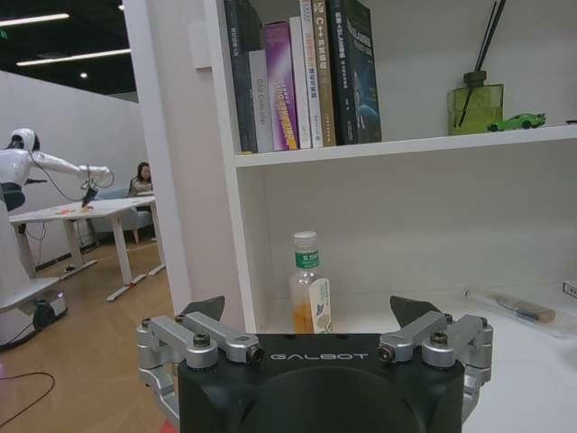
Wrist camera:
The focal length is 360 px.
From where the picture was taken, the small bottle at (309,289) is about 594 millimetres away.
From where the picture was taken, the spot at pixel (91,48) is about 4881 millimetres away.
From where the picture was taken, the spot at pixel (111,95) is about 5408 millimetres away.
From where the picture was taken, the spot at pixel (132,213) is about 4656 millimetres away.
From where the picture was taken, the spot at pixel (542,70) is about 699 millimetres away.
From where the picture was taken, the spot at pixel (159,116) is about 787 millimetres away.
